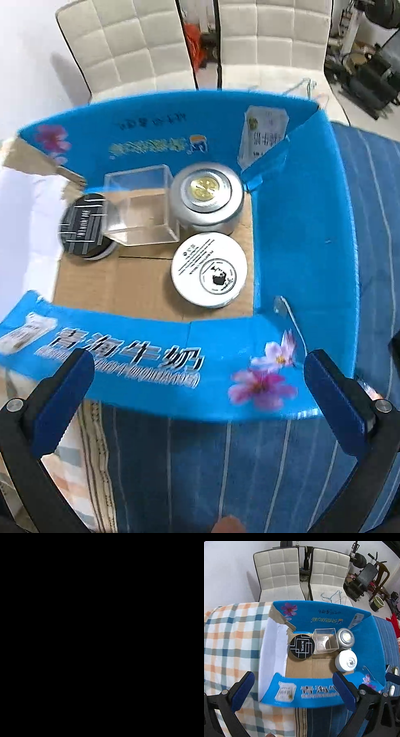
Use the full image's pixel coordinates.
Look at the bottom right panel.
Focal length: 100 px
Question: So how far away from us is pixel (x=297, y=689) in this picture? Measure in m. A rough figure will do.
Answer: About 0.22 meters.

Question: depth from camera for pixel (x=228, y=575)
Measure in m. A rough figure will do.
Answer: About 0.43 meters.

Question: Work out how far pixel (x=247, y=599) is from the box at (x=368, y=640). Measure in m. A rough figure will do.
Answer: About 1.07 meters.

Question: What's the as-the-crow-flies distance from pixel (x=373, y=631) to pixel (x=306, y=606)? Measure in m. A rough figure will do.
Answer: About 0.23 meters.

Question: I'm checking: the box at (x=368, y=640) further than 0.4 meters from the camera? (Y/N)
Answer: N.

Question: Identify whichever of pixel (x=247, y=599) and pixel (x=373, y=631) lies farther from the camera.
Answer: Pixel (x=247, y=599).

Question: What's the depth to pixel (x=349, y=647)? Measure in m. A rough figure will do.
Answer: About 0.26 meters.

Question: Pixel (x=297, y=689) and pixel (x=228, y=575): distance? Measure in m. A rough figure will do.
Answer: About 0.85 meters.

